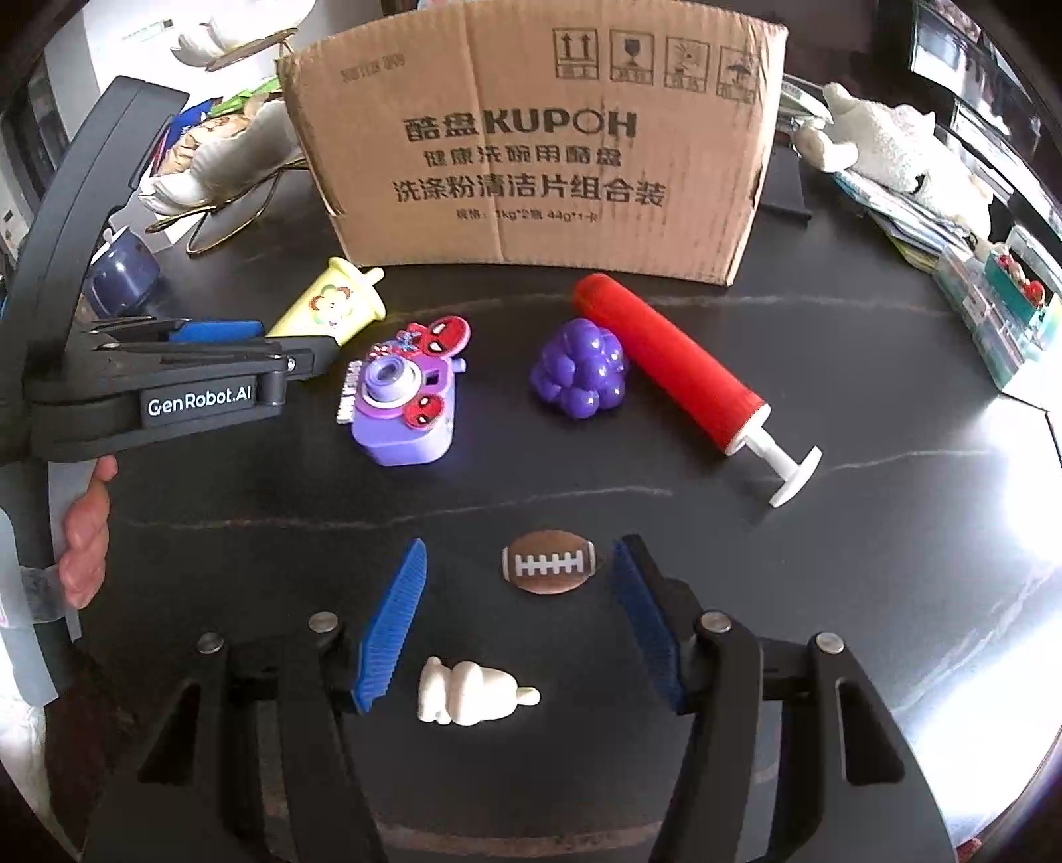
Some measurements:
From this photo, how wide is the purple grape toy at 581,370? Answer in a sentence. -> The real-world width of the purple grape toy at 581,370 is close to 3.6cm.
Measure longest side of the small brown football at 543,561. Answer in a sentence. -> The real-world length of the small brown football at 543,561 comes to approximately 2.9cm.
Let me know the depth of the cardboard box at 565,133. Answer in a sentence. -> The distance between the lens and the cardboard box at 565,133 is 14.1cm.
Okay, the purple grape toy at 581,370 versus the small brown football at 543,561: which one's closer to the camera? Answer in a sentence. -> Looking at the purple grape toy at 581,370 and the small brown football at 543,561, what sits nearer the lens is the small brown football.
